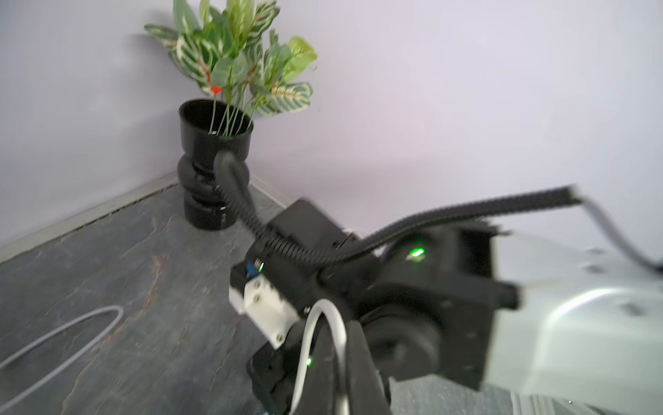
Depth estimate for the surface at 488,22, please.
310 millimetres.

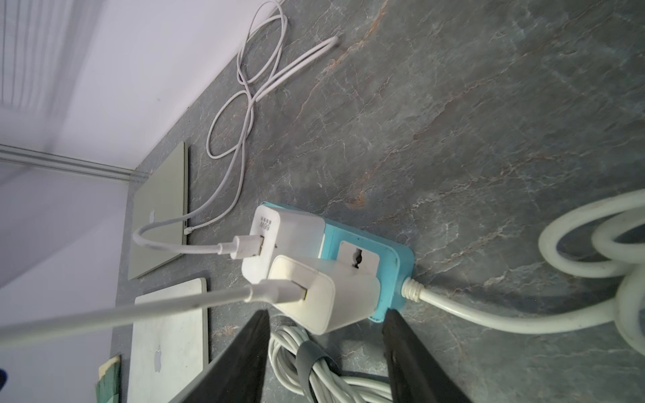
Depth estimate for the surface at 511,47, please.
150 millimetres.

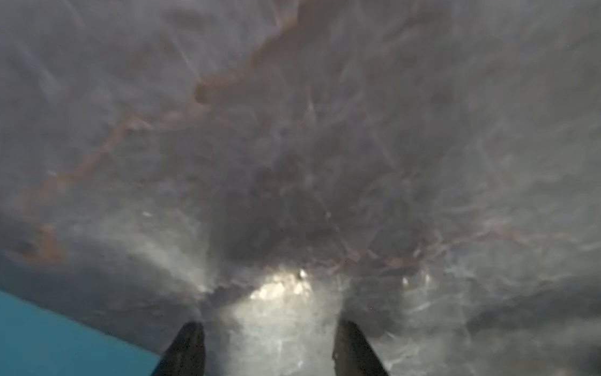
Depth estimate for the surface at 266,244, please.
96 millimetres.

